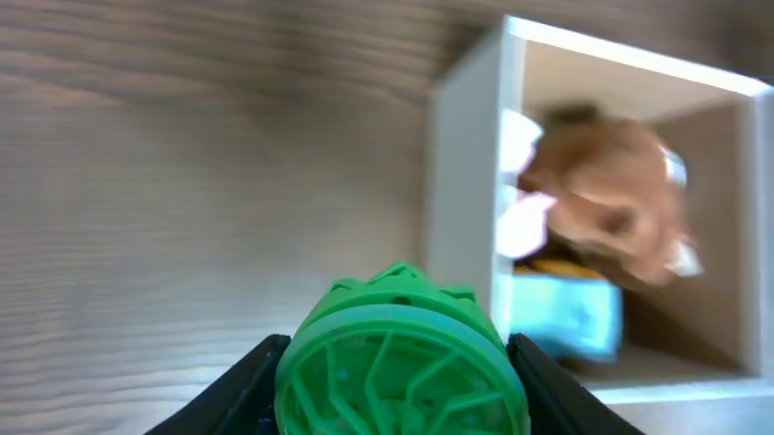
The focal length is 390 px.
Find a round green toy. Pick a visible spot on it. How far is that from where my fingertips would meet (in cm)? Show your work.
Where the fingertips would meet: pixel (385, 357), depth ≈ 9.5 cm
Round green toy: pixel (393, 369), depth ≈ 7.4 cm
Forward = object depth − fingertip depth = 7.4 − 9.5 = -2.1 cm
Right of the fingertips ≈ 0.2 cm
Down from the fingertips ≈ -0.5 cm
Straight-line distance = √(forward² + right² + down²) = √((-2.1)² + 0.2² + (-0.5)²) = 2.2 cm
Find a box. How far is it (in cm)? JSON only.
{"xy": [536, 67], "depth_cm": 24.1}
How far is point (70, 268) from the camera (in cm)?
21.8
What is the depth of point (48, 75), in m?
0.22
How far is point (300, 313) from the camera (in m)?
0.25
